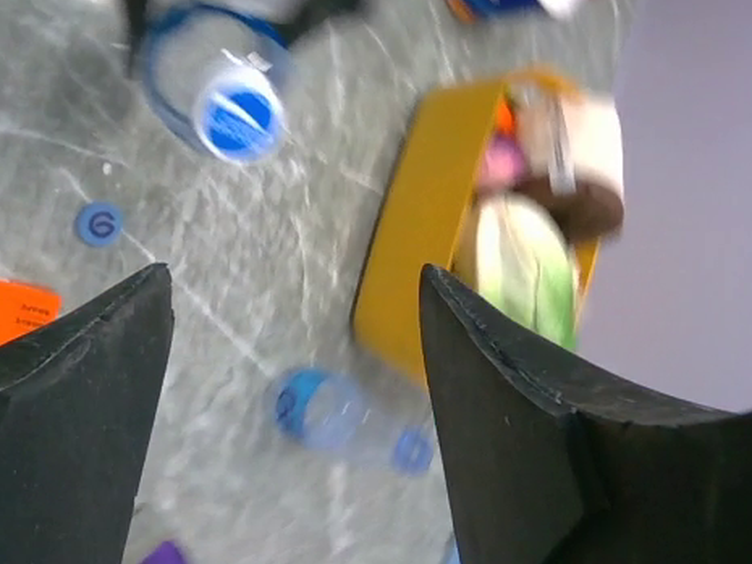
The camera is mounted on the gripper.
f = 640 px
If a hand at the photo's centre reaches for the blue cap at column 101, row 222, does it go right or left?
[A] right [B] left
Answer:
[B] left
If this image were projected onto a thin screen and watched from in front of the screen, would the blue cap at column 101, row 222 appear to the right or left of the bottle at column 324, row 411?
[A] right [B] left
Answer:
[B] left
If you swept your eyes down from the top edge of the picture, which of the blue cap at column 101, row 222 or the bottle at column 324, row 411 would you come to first?
[A] the bottle [B] the blue cap
Answer:
[B] the blue cap
